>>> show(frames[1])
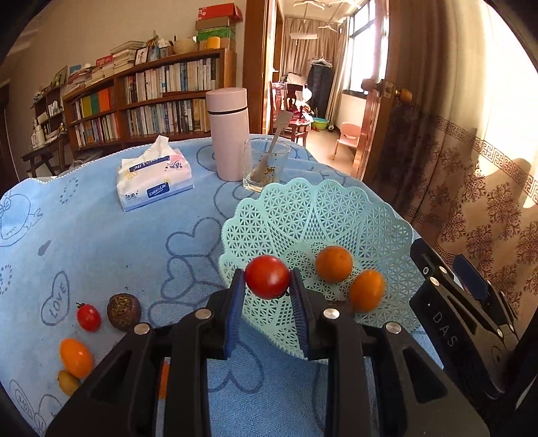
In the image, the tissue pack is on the left.
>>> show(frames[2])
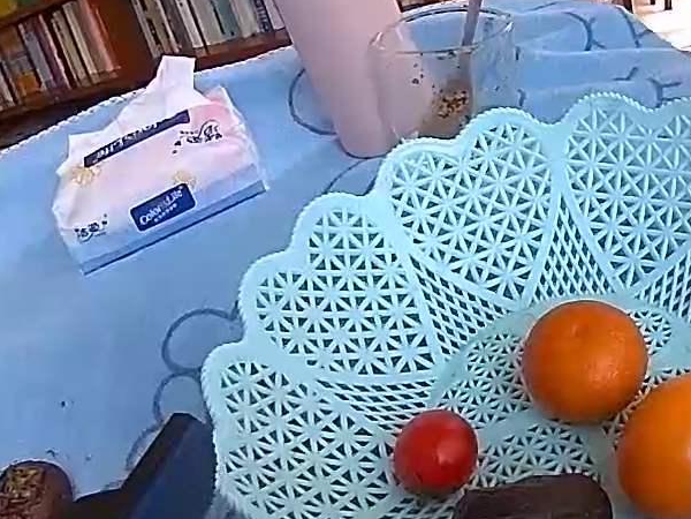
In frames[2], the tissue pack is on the left.
